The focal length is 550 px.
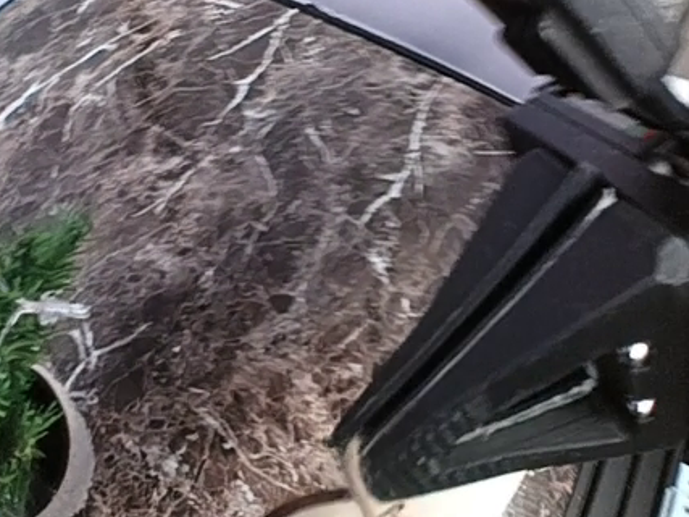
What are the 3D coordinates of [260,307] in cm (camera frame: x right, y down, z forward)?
(-5.8, 3.4, 37.8)

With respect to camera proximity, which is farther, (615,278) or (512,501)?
(512,501)

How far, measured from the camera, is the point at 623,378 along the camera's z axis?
10.0 centimetres

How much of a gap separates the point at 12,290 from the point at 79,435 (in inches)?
5.20

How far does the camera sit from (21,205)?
0.389m

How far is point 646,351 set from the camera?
91 mm

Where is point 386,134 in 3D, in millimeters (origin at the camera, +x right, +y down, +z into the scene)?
(36, -107, 471)

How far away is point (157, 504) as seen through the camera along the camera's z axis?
0.304 metres

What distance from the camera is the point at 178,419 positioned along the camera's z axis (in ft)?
1.090

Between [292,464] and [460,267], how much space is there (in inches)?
9.89

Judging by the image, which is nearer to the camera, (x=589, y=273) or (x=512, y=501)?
(x=589, y=273)

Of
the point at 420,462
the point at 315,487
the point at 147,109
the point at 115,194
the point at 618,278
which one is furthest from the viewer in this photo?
the point at 147,109

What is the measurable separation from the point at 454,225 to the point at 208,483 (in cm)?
26.5

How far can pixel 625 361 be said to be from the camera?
95mm

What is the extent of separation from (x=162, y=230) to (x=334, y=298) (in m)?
0.138

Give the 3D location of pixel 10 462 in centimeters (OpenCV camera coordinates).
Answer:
(-10.5, 6.3, 14.3)

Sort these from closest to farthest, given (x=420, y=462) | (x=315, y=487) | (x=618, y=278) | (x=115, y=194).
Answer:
(x=618, y=278)
(x=420, y=462)
(x=315, y=487)
(x=115, y=194)

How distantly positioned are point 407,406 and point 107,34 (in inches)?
20.61

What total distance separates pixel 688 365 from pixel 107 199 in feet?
1.325

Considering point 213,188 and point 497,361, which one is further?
point 213,188

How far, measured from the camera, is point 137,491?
305mm

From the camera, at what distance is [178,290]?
1.232 feet

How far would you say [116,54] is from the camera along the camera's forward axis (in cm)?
48.0
